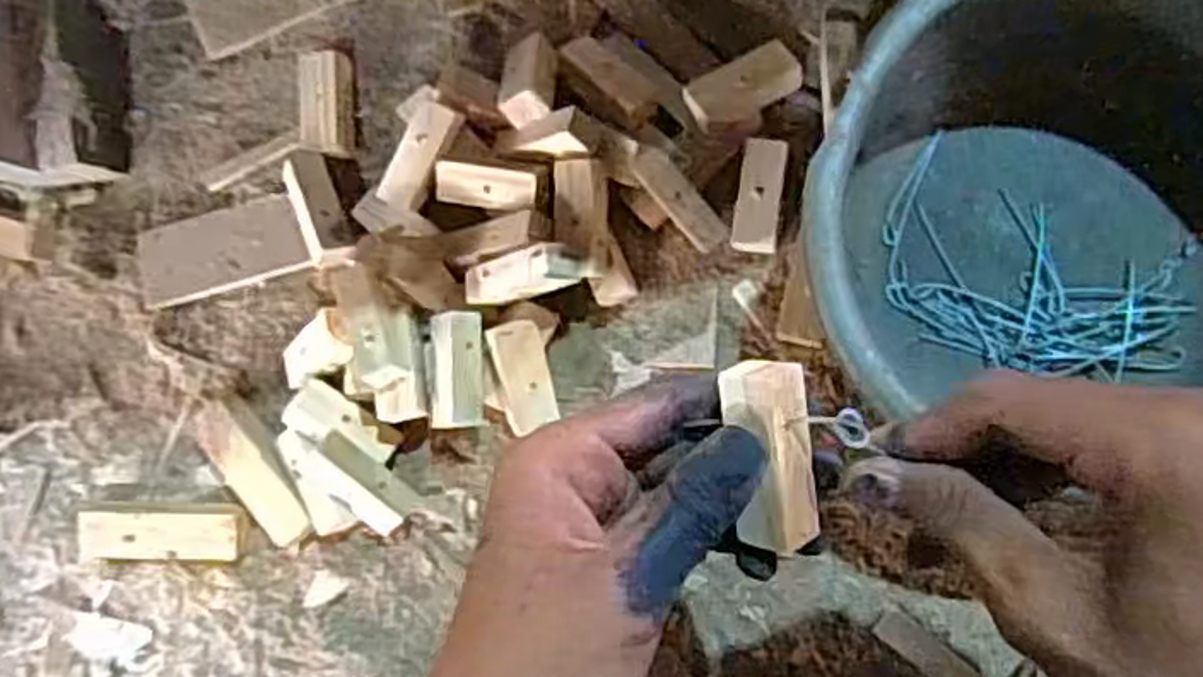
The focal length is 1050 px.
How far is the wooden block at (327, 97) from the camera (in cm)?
52.3
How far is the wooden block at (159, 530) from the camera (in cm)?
50.3
